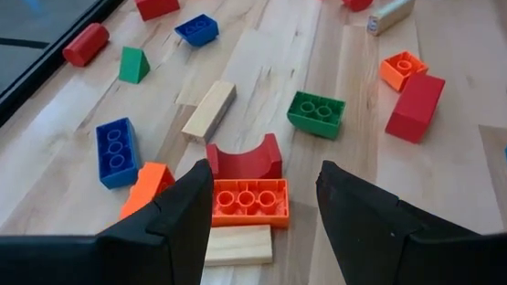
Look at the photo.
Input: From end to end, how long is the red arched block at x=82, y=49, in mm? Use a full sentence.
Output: From one end to the other, the red arched block at x=82, y=49 is roughly 65 mm.
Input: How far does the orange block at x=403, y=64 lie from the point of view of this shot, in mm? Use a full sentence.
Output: The camera is separated from the orange block at x=403, y=64 by 304 mm.
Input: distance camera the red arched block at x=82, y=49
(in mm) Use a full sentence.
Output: The distance from the camera to the red arched block at x=82, y=49 is 380 mm.
